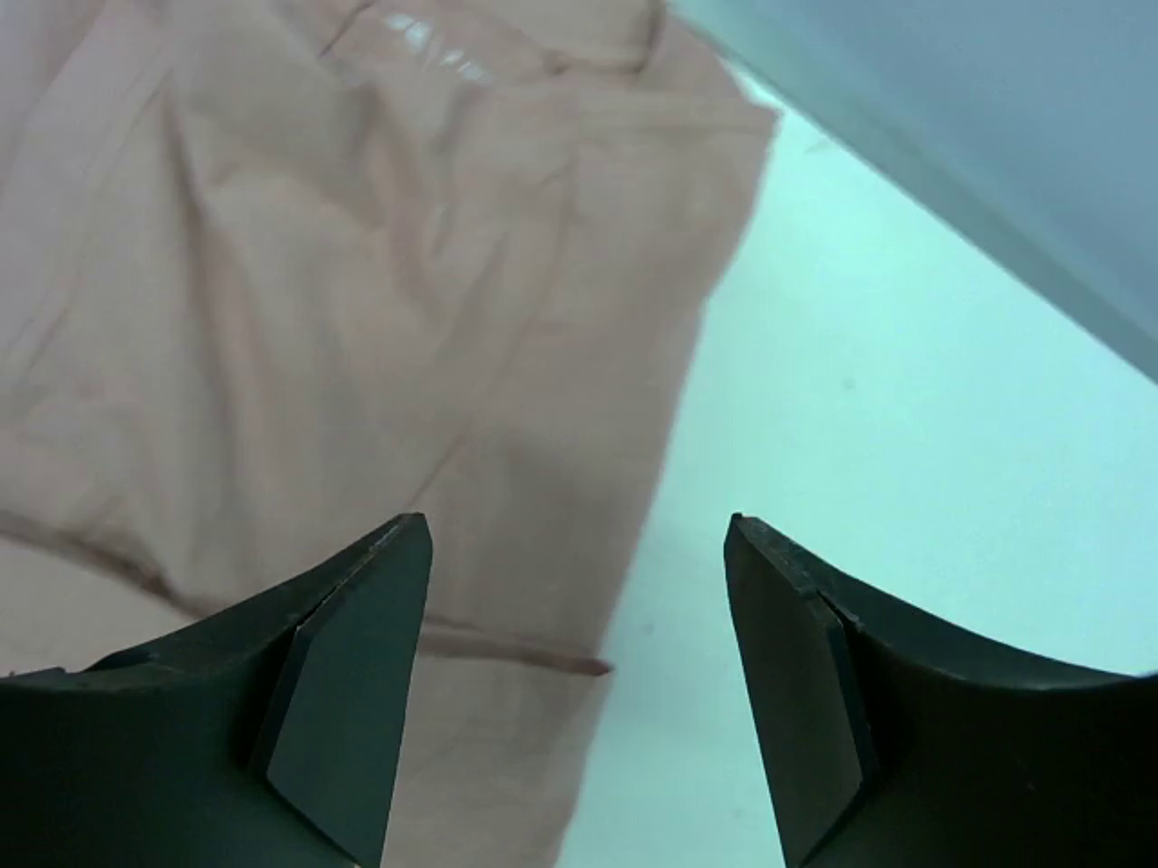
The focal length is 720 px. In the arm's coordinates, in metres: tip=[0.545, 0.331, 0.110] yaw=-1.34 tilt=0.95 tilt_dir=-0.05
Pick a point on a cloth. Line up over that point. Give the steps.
Cloth: at (351, 263)
Going straight down, the gripper lands at: (471, 505)
Offset right in the picture ≈ -0.040 m
Offset up in the picture ≈ 0.080 m
Picture right, in the arm's axes = (cos(yaw), sin(yaw)) = (cos(-1.34), sin(-1.34)) = (0.229, -0.973)
Picture up, in the arm's axes = (-sin(yaw), cos(yaw)) = (0.973, 0.229)
Move = offset right * picture right + offset up * picture up = -0.040 * (0.229, -0.973) + 0.080 * (0.973, 0.229) = (0.069, 0.057) m
New position = tip + move = (0.545, 0.331) + (0.069, 0.057) = (0.614, 0.388) m
Length of the move = sqrt(0.069^2 + 0.057^2) = 0.089 m
Lined up already (within 0.02 m)? 0.089 >= 0.02, so no
